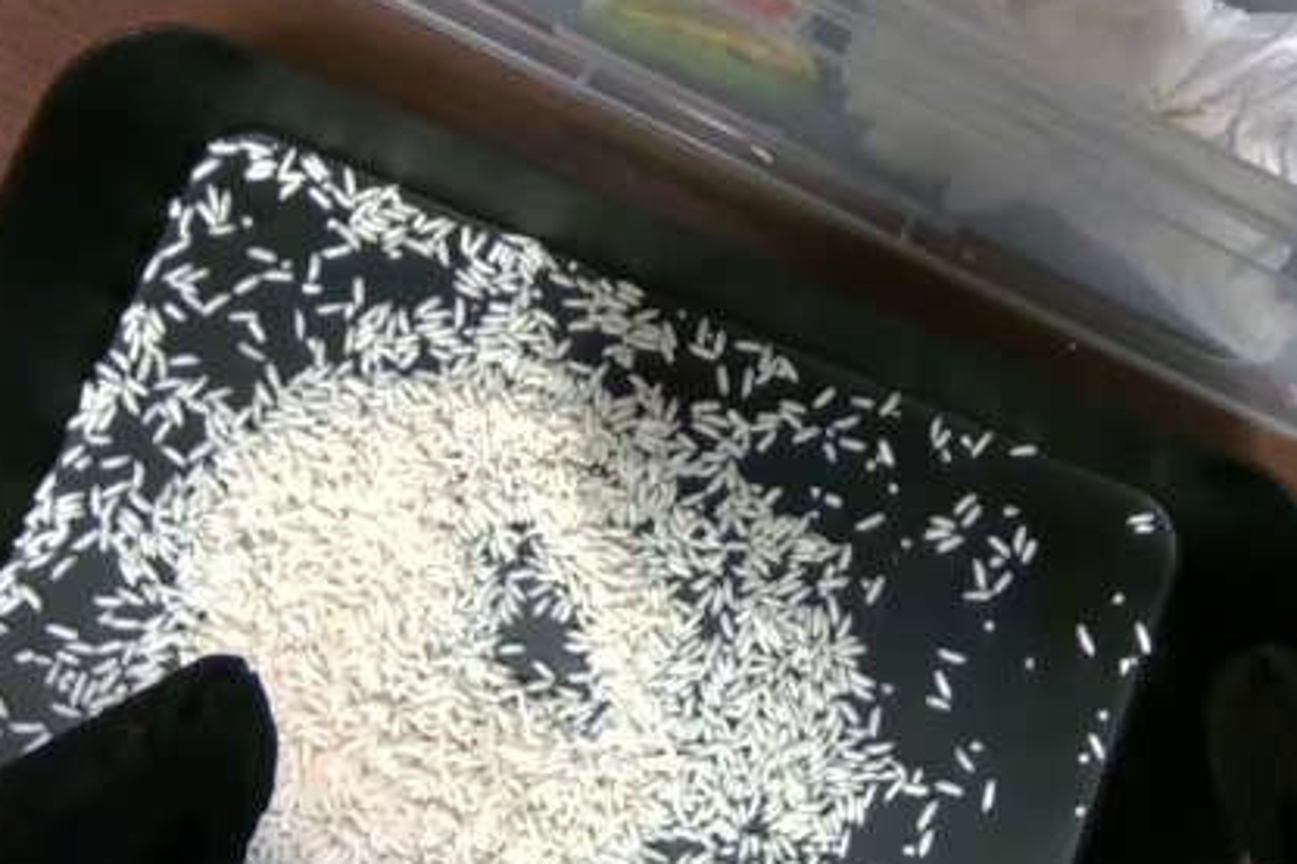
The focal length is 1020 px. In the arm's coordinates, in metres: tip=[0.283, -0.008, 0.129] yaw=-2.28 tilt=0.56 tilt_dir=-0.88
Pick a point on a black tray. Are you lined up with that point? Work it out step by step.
Black tray: pixel (169, 92)
Spot straight below the gripper: (662, 555)
Error right in the picture ≈ -0.105 m
Error up in the picture ≈ 0.097 m
Picture right, in the arm's axes = (cos(yaw), sin(yaw)) = (cos(-2.28), sin(-2.28)) = (-0.651, -0.759)
Picture up, in the arm's axes = (-sin(yaw), cos(yaw)) = (0.759, -0.651)
Move = error right * picture right + error up * picture up = -0.105 * (-0.651, -0.759) + 0.097 * (0.759, -0.651) = (0.142, 0.017) m
Target = tip + move = (0.283, -0.008) + (0.142, 0.017) = (0.425, 0.009) m
Length of the move = sqrt(0.142^2 + 0.017^2) = 0.143 m
Lined up (within 0.02 m)? 0.143 >= 0.02, so no
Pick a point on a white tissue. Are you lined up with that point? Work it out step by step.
White tissue: pixel (1208, 63)
Spot straight below the gripper: (662, 555)
Error right in the picture ≈ 0.114 m
Error up in the picture ≈ 0.107 m
Picture right, in the arm's axes = (cos(yaw), sin(yaw)) = (cos(-2.28), sin(-2.28)) = (-0.651, -0.759)
Picture up, in the arm's axes = (-sin(yaw), cos(yaw)) = (0.759, -0.651)
Move = error right * picture right + error up * picture up = 0.114 * (-0.651, -0.759) + 0.107 * (0.759, -0.651) = (0.007, -0.156) m
Target = tip + move = (0.283, -0.008) + (0.007, -0.156) = (0.290, -0.164) m
Length of the move = sqrt(0.007^2 + (-0.156)^2) = 0.156 m
Lined up (within 0.02 m)? 0.156 >= 0.02, so no
